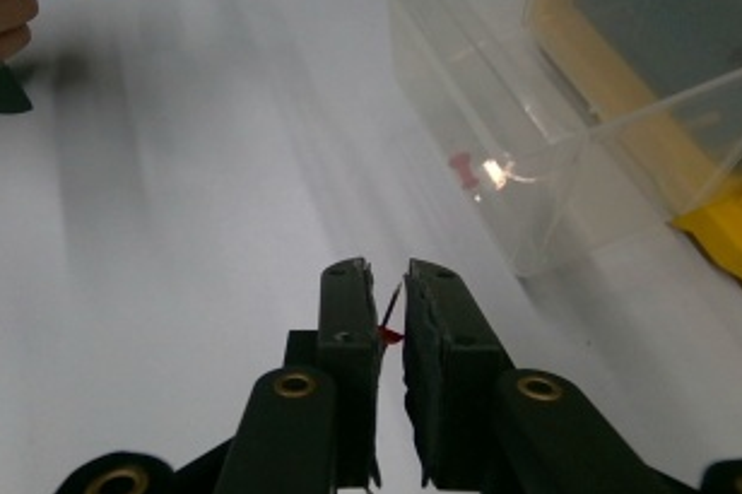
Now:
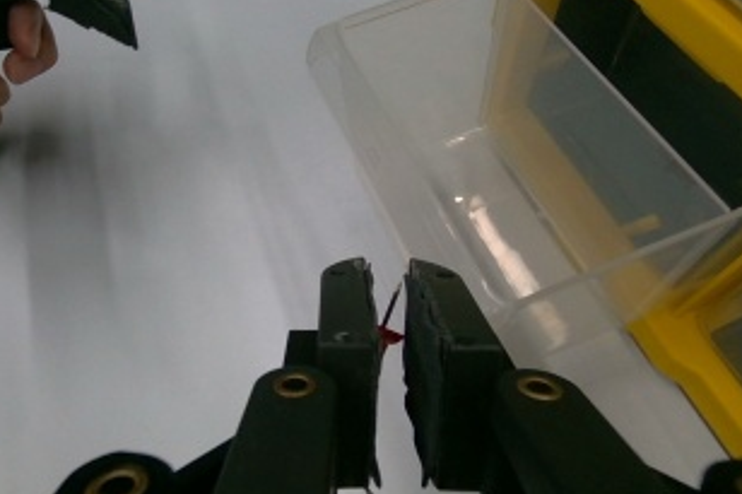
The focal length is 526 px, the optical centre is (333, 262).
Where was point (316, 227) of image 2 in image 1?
[352, 139]
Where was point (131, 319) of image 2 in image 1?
[165, 231]
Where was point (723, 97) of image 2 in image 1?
out of view
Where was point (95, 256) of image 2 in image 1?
[127, 173]
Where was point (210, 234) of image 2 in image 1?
[243, 149]
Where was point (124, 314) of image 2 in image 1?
[157, 227]
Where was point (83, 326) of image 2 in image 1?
[117, 239]
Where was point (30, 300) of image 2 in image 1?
[63, 216]
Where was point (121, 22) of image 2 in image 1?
moved
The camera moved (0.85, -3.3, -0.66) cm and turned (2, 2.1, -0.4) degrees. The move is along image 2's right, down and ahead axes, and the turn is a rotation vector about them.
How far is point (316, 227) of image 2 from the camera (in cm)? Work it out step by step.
In image 1: (352, 139)
Lens distortion: small
With the camera's turn undone = (352, 139) rotated by (-2, -2.1, 0.4) degrees = (333, 158)
Parallax in y = 158 - 227 = -69 px
Pixels from centre = 158 - 262 = -104 px
Depth = (focal length * move down - pixels from centre * move ahead) / parallax = (526 * (-3.3) - (-104) * (-0.66)) / (-69) = (-1735.8 - 68.64) / (-69) = -1804.44 / (-69) = 26.2 cm
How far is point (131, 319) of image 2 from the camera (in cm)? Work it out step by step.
In image 1: (165, 231)
Lens distortion: small
With the camera's turn undone = (165, 231) rotated by (-2, -2.1, 0.4) degrees = (144, 248)
Parallax in y = 248 - 319 = -71 px
Pixels from centre = 248 - 262 = -14 px
Depth = (focal length * move down - pixels from centre * move ahead) / parallax = (526 * (-3.3) - (-14) * (-0.66)) / (-71) = (-1735.8 - 9.24) / (-71) = -1745.04 / (-71) = 24.6 cm
